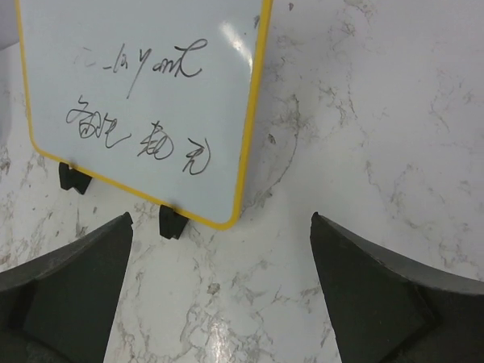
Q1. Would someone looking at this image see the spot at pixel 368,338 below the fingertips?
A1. Yes

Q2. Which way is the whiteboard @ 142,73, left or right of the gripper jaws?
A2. Left

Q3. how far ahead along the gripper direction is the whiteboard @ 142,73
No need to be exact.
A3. 17 cm

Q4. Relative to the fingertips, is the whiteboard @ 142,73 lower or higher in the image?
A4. Higher

